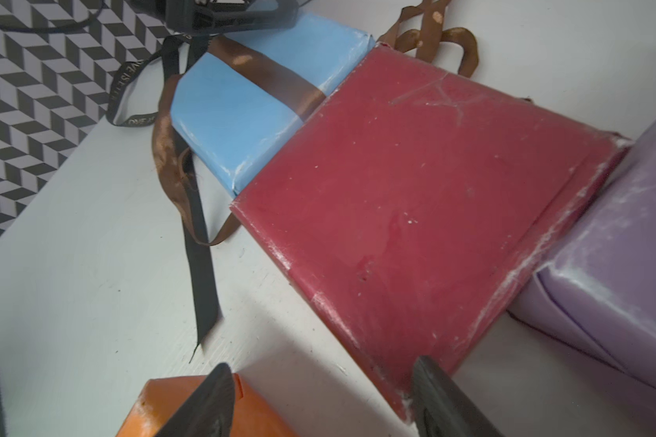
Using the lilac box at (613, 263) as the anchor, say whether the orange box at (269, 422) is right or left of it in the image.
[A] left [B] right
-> [A]
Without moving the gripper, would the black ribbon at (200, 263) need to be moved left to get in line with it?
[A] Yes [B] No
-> [B]
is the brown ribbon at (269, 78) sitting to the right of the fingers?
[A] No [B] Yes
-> [A]
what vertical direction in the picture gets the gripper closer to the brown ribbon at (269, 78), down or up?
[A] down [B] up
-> [B]
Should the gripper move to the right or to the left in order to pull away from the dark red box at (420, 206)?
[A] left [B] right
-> [A]
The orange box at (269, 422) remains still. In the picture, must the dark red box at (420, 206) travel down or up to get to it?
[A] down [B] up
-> [A]
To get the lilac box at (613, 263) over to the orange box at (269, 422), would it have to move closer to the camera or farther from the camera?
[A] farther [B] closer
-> [A]
